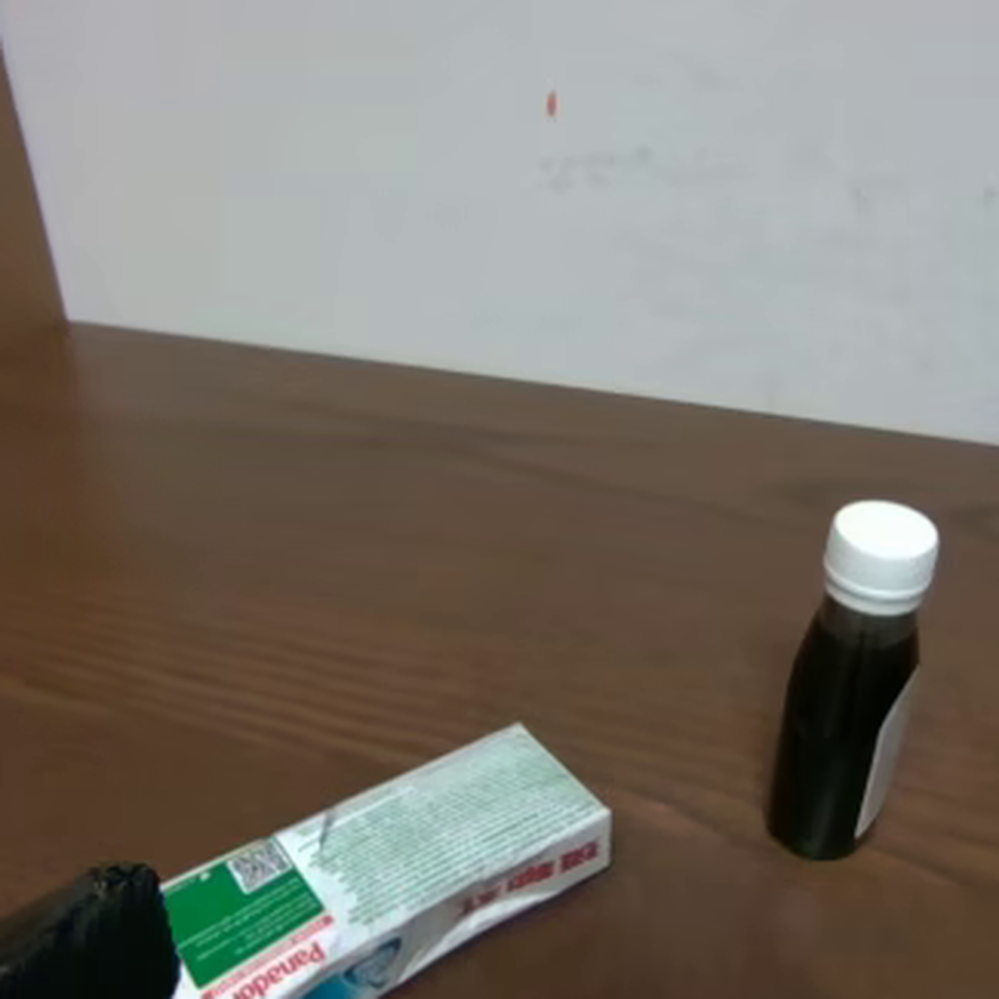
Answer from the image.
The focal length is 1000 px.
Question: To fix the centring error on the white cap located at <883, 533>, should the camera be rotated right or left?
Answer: Right

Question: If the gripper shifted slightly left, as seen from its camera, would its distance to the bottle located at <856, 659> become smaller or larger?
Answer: Larger

